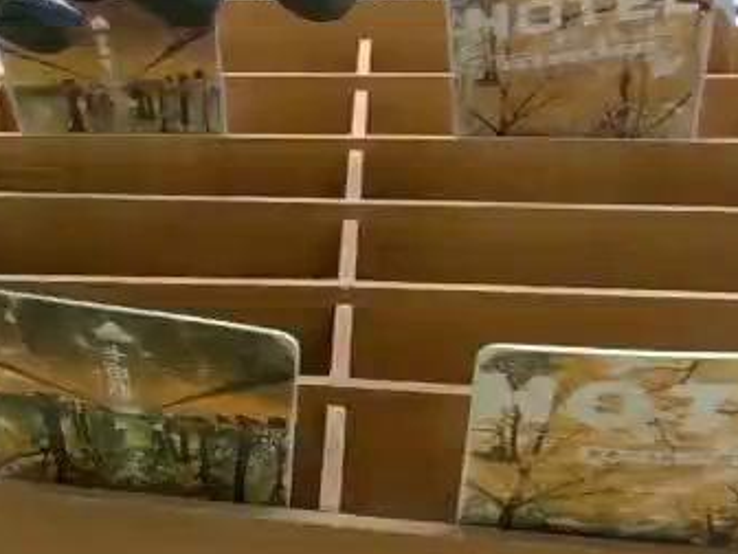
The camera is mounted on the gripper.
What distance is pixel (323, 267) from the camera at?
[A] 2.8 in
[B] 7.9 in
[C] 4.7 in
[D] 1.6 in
B

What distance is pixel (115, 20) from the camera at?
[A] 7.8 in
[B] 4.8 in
A

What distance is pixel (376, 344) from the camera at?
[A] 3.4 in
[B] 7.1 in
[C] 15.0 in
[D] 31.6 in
B

